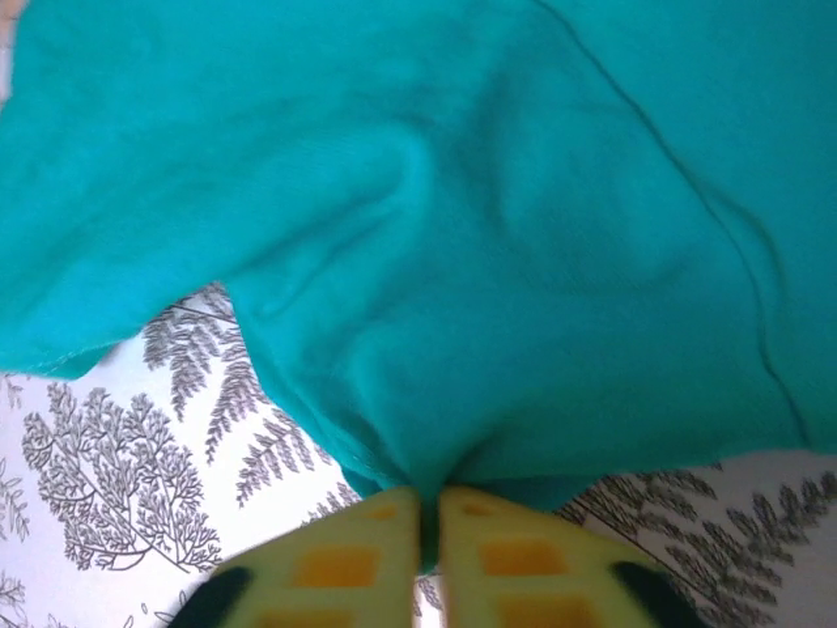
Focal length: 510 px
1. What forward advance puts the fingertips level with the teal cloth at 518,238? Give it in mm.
15 mm ahead.
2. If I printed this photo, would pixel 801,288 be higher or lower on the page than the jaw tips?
Pixel 801,288 is higher in the photo.
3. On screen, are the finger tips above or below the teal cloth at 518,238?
In the shot, the finger tips are below the teal cloth at 518,238.
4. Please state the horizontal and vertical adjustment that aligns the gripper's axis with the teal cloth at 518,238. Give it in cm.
It's 1.5 cm right and 4.6 cm up.
